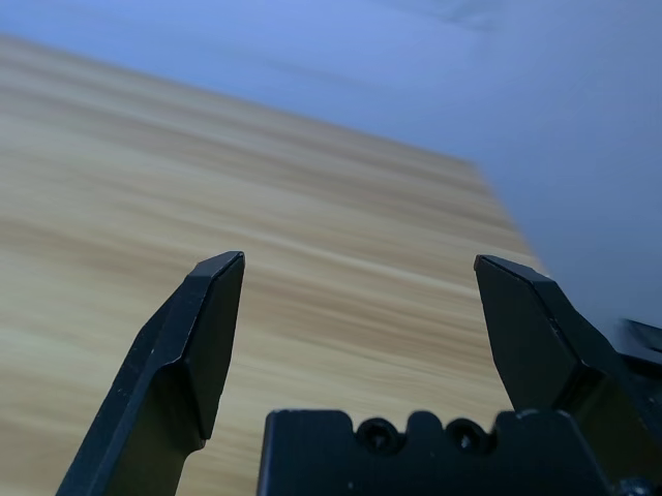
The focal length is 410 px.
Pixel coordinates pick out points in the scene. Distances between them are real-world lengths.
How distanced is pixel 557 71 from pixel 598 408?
96.5 centimetres

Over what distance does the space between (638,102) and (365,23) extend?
61.7 cm

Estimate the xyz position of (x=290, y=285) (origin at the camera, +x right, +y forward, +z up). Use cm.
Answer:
(-3.3, 40.7, -4.0)

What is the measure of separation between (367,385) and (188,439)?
24.6cm

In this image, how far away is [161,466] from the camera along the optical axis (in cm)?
7.7

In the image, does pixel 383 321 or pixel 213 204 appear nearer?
pixel 383 321

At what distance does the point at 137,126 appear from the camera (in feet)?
2.195

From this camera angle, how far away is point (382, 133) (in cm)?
91.3

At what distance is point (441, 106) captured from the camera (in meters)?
0.883

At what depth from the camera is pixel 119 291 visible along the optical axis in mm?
344

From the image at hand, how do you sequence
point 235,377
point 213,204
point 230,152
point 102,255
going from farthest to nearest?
point 230,152
point 213,204
point 102,255
point 235,377

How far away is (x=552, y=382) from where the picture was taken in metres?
0.087

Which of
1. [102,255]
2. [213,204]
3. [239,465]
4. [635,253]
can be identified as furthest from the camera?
[635,253]

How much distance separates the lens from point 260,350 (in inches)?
12.77

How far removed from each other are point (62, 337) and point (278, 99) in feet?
2.307

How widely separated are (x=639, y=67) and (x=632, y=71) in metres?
0.015

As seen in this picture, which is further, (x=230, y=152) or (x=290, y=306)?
(x=230, y=152)

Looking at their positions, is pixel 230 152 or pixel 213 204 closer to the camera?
pixel 213 204

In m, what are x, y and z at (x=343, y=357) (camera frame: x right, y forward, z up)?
(0.017, 0.339, -0.093)

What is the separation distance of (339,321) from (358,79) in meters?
0.639

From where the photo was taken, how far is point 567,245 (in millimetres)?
1044

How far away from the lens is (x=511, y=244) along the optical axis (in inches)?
24.31

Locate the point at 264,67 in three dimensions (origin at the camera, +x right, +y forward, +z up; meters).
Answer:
(-0.123, 0.843, 0.369)
